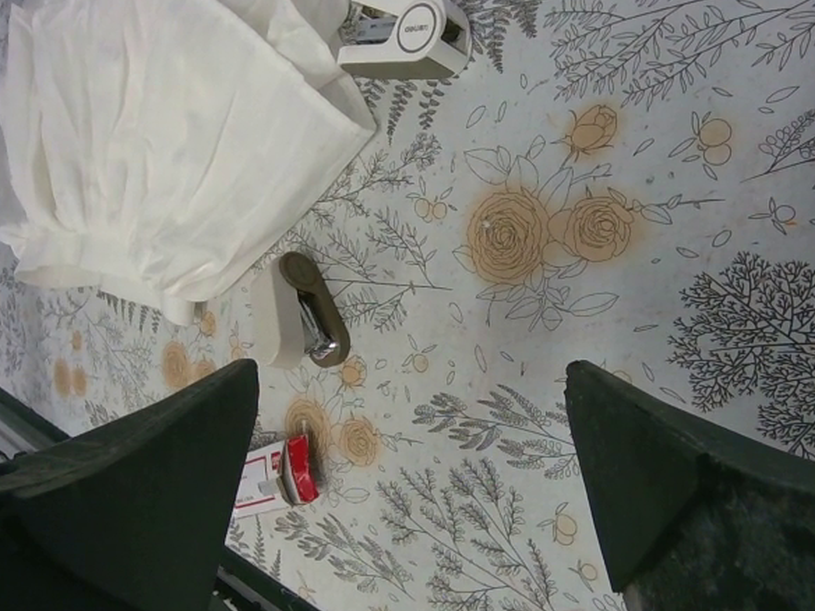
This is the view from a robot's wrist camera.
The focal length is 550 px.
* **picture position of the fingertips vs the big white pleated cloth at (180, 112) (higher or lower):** lower
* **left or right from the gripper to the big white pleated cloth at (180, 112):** left
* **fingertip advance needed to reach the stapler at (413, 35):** 15.7 cm
